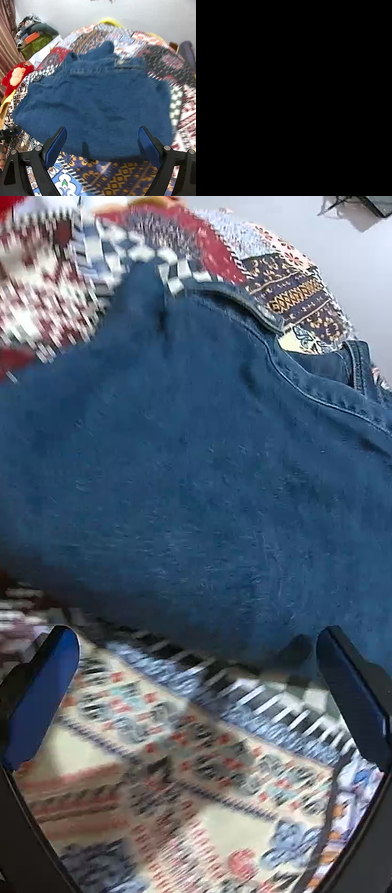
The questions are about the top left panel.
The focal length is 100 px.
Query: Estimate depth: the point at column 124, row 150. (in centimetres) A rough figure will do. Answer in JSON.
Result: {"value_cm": 15}
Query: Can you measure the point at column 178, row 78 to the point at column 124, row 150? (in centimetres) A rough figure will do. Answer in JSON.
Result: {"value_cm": 27}
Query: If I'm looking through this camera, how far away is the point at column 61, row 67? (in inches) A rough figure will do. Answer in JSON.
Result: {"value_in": 12}
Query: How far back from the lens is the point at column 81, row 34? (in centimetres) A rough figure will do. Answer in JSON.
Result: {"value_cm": 53}
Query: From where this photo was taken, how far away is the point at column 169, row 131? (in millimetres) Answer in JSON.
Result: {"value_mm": 143}
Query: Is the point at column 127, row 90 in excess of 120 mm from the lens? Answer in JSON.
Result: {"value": true}
